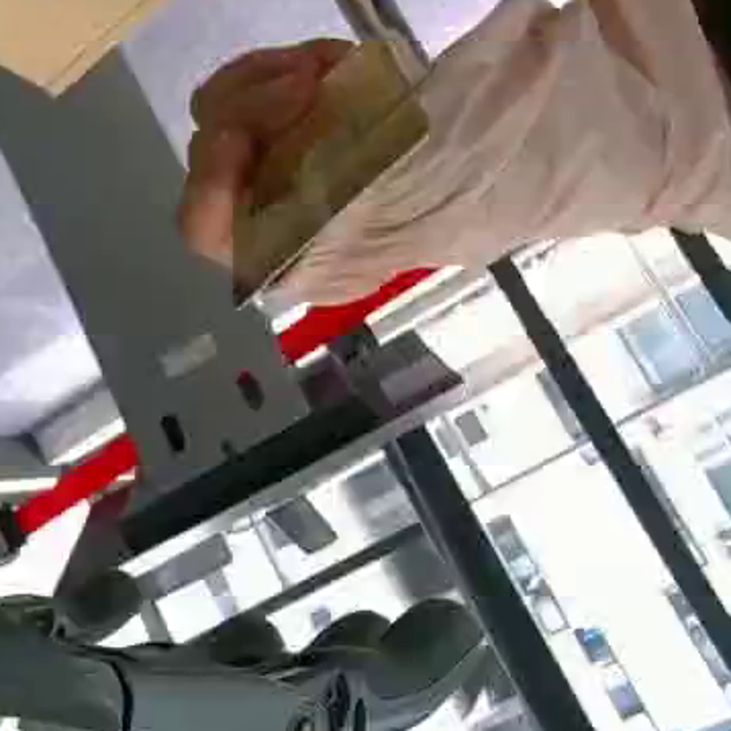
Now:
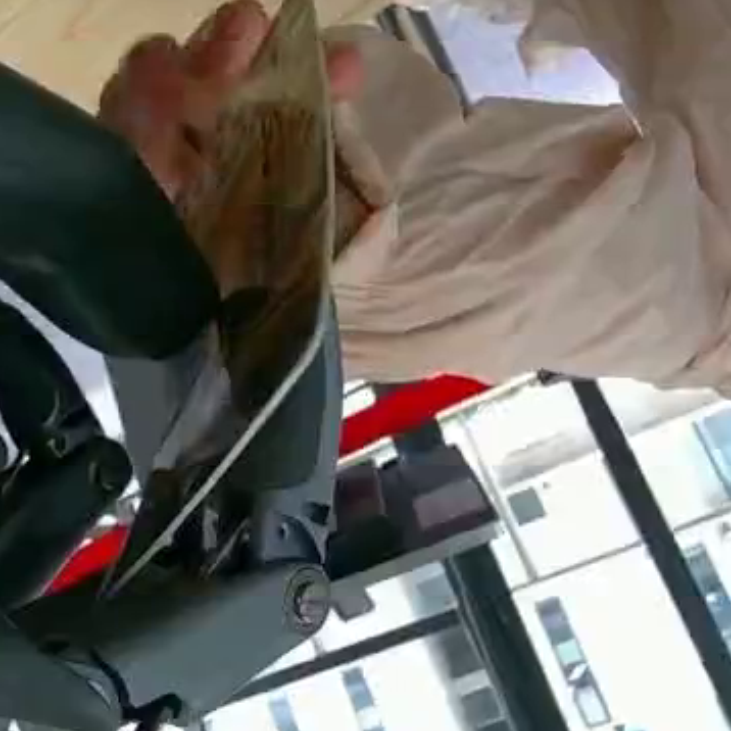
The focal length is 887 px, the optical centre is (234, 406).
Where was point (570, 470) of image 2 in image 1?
[507, 388]
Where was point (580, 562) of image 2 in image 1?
[531, 468]
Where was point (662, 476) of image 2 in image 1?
[597, 379]
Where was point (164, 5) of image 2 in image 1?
out of view
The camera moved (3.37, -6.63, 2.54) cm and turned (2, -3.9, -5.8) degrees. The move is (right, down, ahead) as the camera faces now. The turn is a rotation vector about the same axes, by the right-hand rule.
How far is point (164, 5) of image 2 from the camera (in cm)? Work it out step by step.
Match in image 1: out of view, so can't triangulate
Estimated depth ≈ 47.9 cm
